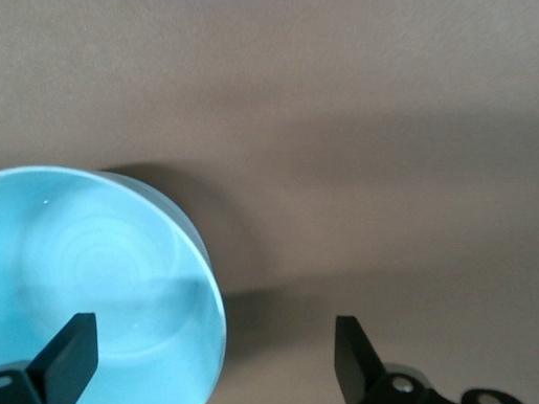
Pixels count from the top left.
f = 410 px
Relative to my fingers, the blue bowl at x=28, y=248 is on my left.
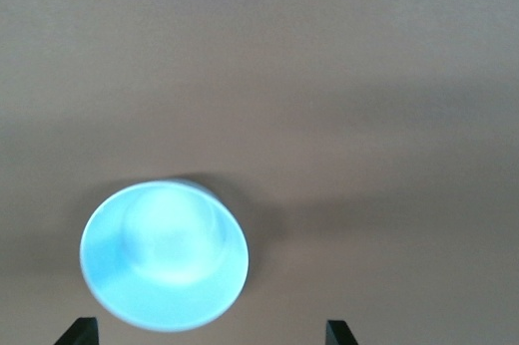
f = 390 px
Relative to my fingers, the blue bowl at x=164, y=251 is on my left.
